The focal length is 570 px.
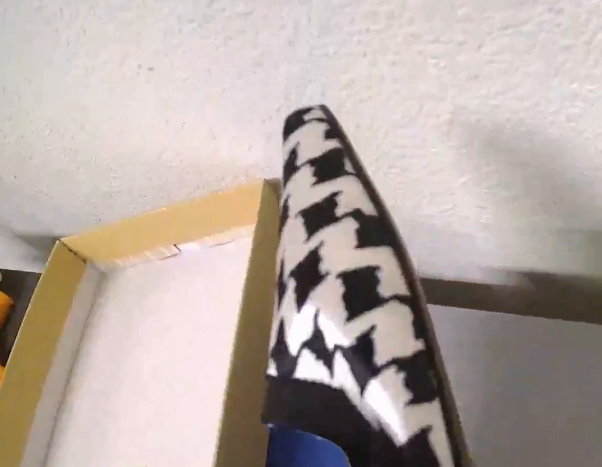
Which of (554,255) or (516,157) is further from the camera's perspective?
(554,255)

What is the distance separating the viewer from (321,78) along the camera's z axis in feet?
0.788

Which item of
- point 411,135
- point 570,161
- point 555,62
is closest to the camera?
point 555,62

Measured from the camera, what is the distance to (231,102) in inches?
10.91

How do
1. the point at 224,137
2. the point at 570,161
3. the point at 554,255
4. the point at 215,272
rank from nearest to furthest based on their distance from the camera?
the point at 570,161 < the point at 554,255 < the point at 224,137 < the point at 215,272

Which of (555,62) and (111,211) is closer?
(555,62)

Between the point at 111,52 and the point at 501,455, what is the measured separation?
23.9cm

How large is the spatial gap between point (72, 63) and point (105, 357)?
0.157 m

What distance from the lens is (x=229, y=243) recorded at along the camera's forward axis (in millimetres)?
349

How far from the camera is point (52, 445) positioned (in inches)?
12.61

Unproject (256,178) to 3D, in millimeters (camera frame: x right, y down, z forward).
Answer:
(-24, -30, 322)

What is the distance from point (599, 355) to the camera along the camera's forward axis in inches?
7.40

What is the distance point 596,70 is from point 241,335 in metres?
0.174

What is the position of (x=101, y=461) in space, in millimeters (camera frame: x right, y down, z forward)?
(-105, 113, 293)

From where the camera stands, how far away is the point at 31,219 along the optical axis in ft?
1.637

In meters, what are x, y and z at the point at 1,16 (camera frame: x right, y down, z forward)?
(-0.140, -0.101, 0.283)

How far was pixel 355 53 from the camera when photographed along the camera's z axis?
8.73 inches

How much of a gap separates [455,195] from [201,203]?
14.1 centimetres

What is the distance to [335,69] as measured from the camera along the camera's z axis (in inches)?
9.20

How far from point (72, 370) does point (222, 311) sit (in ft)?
0.349

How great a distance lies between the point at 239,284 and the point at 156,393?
7.2cm

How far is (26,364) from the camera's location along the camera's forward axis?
1.083 ft

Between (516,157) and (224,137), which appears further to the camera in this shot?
(224,137)
